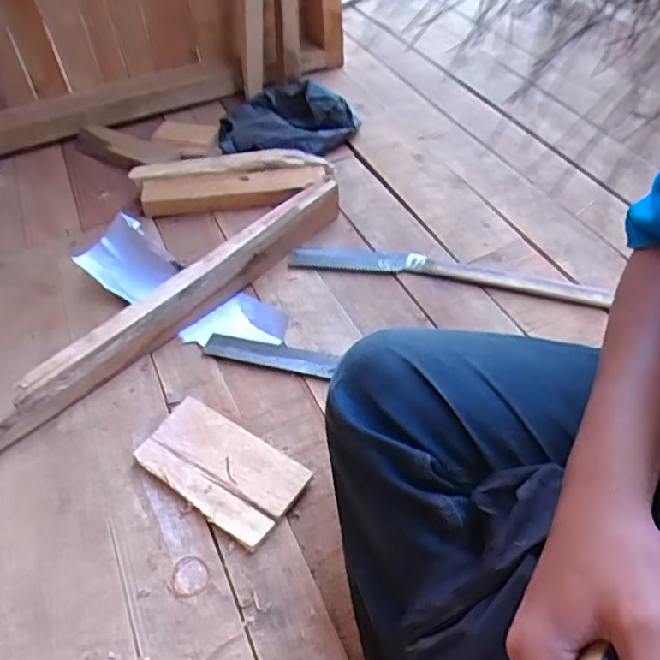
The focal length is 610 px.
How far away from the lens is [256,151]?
39.38 inches

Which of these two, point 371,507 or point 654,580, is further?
point 371,507

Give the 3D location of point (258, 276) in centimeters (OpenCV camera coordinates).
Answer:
(-10.2, -7.5, 85.9)

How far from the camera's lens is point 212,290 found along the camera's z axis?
0.810 meters

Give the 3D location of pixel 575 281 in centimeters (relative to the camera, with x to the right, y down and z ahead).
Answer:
(32.5, -6.5, 80.1)

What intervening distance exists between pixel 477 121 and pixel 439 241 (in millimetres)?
392

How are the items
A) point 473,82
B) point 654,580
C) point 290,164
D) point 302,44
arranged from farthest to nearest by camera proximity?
point 473,82
point 302,44
point 290,164
point 654,580

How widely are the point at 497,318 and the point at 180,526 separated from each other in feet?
1.484

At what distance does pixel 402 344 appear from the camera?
1.632 feet

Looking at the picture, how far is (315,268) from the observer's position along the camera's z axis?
86.1 cm

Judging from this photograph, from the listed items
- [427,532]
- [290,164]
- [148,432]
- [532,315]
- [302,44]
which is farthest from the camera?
[302,44]

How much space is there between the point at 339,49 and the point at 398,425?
1.049 meters

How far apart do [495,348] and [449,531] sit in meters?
0.151

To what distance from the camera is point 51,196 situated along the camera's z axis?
108.1 centimetres

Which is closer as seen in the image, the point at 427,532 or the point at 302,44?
the point at 427,532

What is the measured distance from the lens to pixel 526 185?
967 mm

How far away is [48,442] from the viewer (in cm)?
70.1

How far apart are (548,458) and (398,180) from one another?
0.679 m

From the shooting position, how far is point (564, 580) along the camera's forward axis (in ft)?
0.886

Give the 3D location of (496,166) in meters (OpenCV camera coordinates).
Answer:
(0.276, -0.272, 1.003)

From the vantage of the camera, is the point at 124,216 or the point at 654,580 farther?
the point at 124,216

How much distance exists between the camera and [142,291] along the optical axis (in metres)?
0.859

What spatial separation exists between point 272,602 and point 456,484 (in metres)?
0.234
